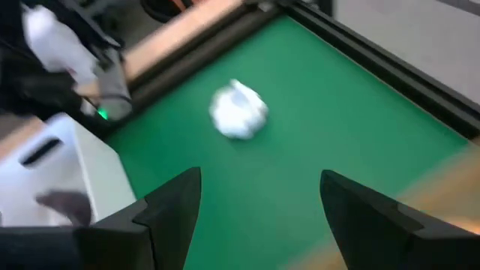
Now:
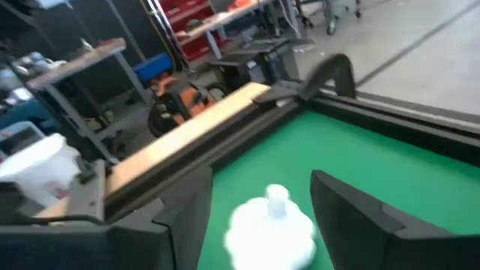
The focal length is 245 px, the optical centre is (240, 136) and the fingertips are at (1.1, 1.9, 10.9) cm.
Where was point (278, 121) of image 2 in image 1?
[260, 24]
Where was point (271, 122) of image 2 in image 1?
[256, 26]
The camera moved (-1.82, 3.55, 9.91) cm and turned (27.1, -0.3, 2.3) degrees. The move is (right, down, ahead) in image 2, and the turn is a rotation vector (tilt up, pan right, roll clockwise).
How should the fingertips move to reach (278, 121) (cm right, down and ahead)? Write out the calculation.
Match in image 1: (260, 24)
Lens distortion: small
Corrected for the turn = (260, 24) rotated by (-27.1, 0.3, -2.3) degrees = (258, 146)
Parallax in y = 146 - 121 = 25 px
Pixels from centre = 146 - 136 = 10 px
Depth = (focal length · move down - pixels from centre · move ahead) / parallax = (245 · 3.55 - 10 · 9.91) / 25 = (869.75 - 99.1) / 25 = 770.65 / 25 = 30.8 cm
Right of the camera = (x - centre x) · depth / focal length = (278 - 240) · 30.8 / 245 = 4.8 cm
Down from the camera = (y - centre y) · depth / focal length = (121 - 136) · 30.8 / 245 = -1.9 cm
Offset = (right, down, depth) - fingertips = (4.8, -1.9, 30.8) - (1.1, 1.9, 10.9) = (3.7, -3.8, 19.9) cm
Is that point where the fingertips would close? no
